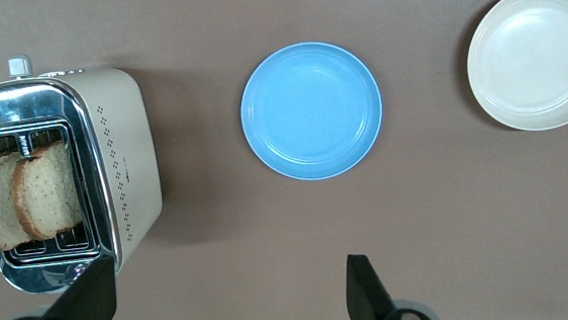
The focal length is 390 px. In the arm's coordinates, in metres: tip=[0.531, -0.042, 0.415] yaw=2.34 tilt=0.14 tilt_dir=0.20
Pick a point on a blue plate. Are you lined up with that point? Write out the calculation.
Blue plate: at (312, 108)
Going straight down, the gripper lands at: (271, 100)
Offset right in the picture ≈ 0.059 m
Offset up in the picture ≈ -0.012 m
Picture right, in the arm's axes = (cos(yaw), sin(yaw)) = (cos(2.34), sin(2.34)) = (-0.696, 0.718)
Picture up, in the arm's axes = (-sin(yaw), cos(yaw)) = (-0.718, -0.696)
Move = offset right · picture right + offset up · picture up = 0.059 · (-0.696, 0.718) + (-0.012) · (-0.718, -0.696) = (-0.032, 0.051) m
Target = tip + move = (0.531, -0.042) + (-0.032, 0.051) = (0.499, 0.009) m
Distance to move = √((-0.032)² + 0.051²) = 0.060 m
Lined up (within 0.02 m)? 0.060 ≥ 0.02, so no
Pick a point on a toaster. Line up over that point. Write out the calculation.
Toaster: at (118, 163)
Going straight down, the gripper lands at: (271, 100)
Offset right in the picture ≈ -0.178 m
Offset up in the picture ≈ -0.052 m
Picture right, in the arm's axes = (cos(yaw), sin(yaw)) = (cos(2.34), sin(2.34)) = (-0.696, 0.718)
Picture up, in the arm's axes = (-sin(yaw), cos(yaw)) = (-0.718, -0.696)
Move = offset right · picture right + offset up · picture up = -0.178 · (-0.696, 0.718) + (-0.052) · (-0.718, -0.696) = (0.161, -0.092) m
Target = tip + move = (0.531, -0.042) + (0.161, -0.092) = (0.692, -0.134) m
Distance to move = √(0.161² + (-0.092)²) = 0.185 m
Lined up before moving (within 0.02 m)? 0.185 ≥ 0.02, so no
